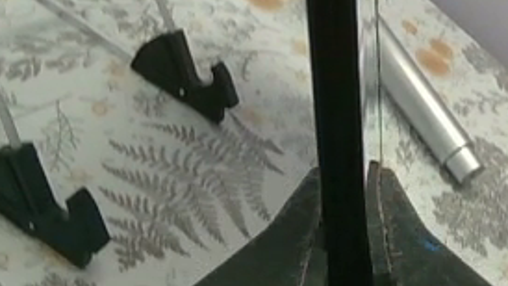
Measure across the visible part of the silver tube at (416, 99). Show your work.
Real span ≈ 13.2 cm
Edge pixels: (380, 49), (472, 174)
Span in pixels = √((472 - 380)² + (174 - 49)²) = 155 px
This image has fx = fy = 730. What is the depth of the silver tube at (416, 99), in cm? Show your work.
Depth = focal length · real span / span in pixels = 730 · 13.2 / 155 = 62.2 cm
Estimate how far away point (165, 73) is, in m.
0.47
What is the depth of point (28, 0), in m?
0.48
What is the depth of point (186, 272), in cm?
38.5
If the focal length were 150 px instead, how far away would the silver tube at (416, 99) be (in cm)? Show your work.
Depth = focal length · real span / span in pixels = 150 · 13.2 / 155 = 12.8 cm
